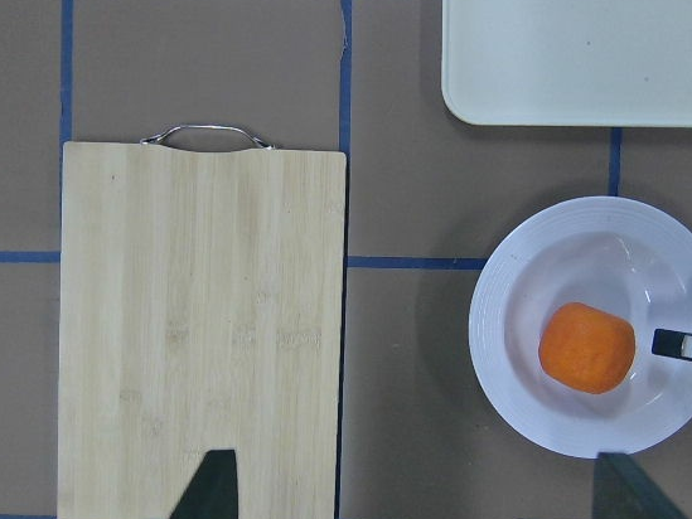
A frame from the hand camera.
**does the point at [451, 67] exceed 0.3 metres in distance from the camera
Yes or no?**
yes

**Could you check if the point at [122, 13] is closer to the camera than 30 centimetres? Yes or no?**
no

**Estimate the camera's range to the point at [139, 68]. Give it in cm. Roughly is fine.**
52

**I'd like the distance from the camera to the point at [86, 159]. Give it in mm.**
510

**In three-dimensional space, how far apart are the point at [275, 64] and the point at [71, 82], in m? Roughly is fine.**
0.18

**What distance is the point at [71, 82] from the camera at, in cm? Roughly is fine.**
52

